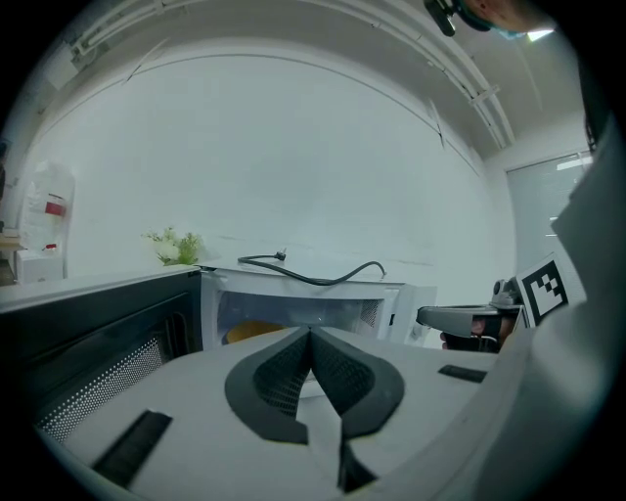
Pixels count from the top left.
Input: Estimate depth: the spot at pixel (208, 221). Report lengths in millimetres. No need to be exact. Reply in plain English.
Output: The depth is 443 mm.
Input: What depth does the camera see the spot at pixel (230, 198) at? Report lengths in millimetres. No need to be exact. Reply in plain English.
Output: It's about 461 mm away.
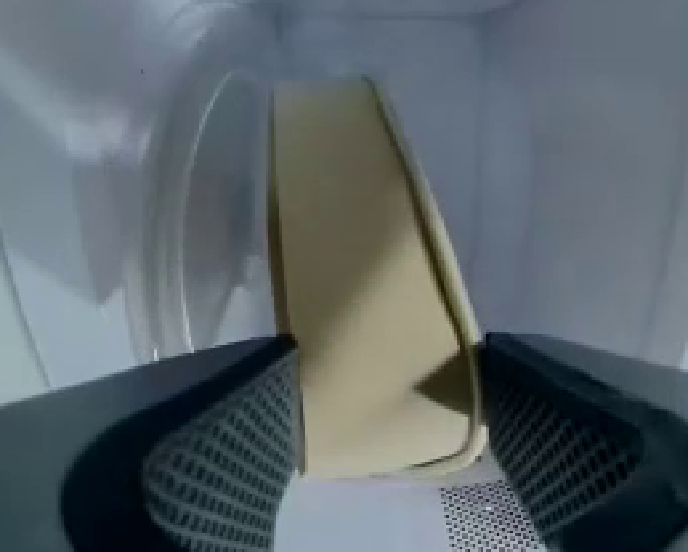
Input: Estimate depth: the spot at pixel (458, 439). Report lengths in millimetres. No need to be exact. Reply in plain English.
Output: The depth is 108 mm.
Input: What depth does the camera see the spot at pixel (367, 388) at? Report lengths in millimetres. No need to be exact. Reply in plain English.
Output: It's about 105 mm away.
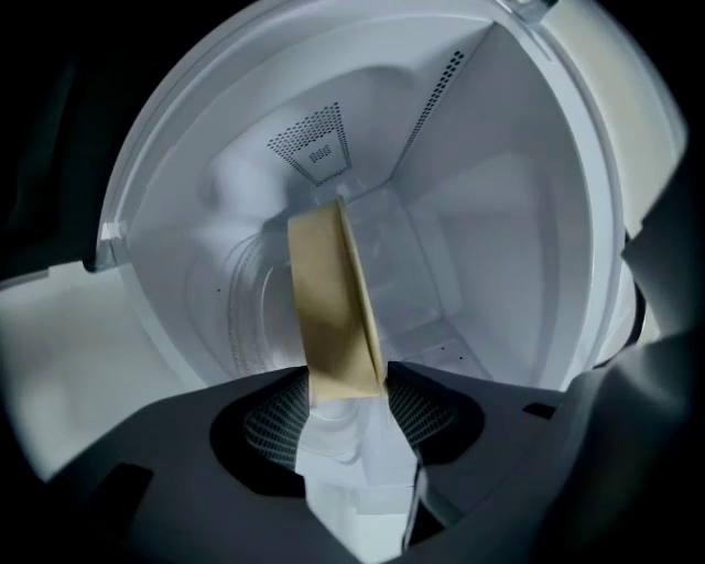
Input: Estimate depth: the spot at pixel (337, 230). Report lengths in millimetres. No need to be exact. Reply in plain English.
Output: The depth is 117 mm.
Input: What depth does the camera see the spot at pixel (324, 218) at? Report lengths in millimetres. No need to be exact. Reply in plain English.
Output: It's about 120 mm away.
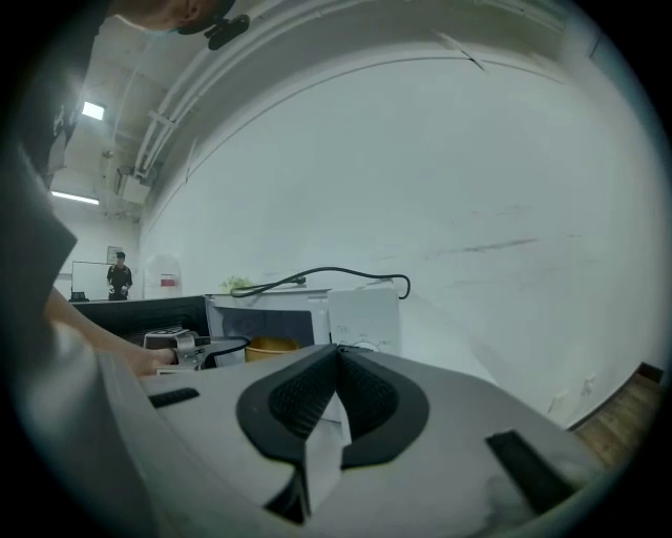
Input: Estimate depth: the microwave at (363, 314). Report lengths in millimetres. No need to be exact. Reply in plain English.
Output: The depth is 170 mm.
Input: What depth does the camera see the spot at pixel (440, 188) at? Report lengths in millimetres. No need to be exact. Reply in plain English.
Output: It's about 424 mm away.
